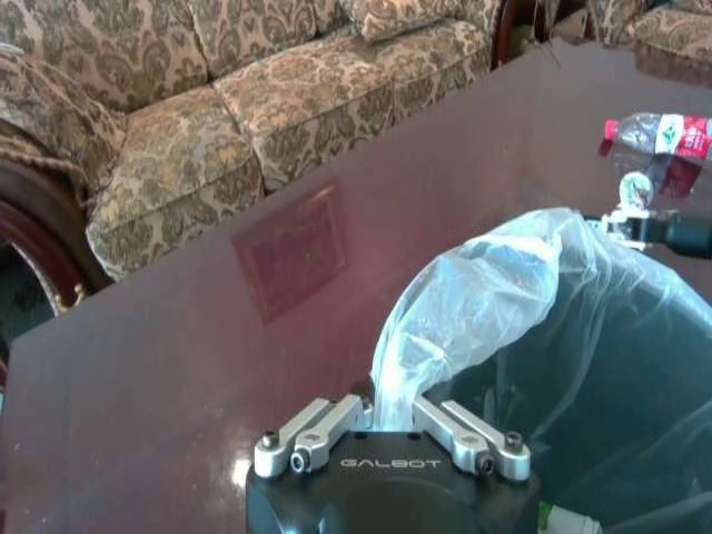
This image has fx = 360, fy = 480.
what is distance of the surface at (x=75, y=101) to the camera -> Somewhere near 111.6 cm.
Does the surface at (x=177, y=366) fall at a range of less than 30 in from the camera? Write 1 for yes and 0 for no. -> 1
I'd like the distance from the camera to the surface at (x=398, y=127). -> 101.7 cm or so.
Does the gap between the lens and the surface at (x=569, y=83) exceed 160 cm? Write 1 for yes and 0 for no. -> 0
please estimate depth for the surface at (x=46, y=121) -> I'd estimate 101.6 cm.
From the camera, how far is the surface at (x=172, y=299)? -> Approximately 71.9 cm.
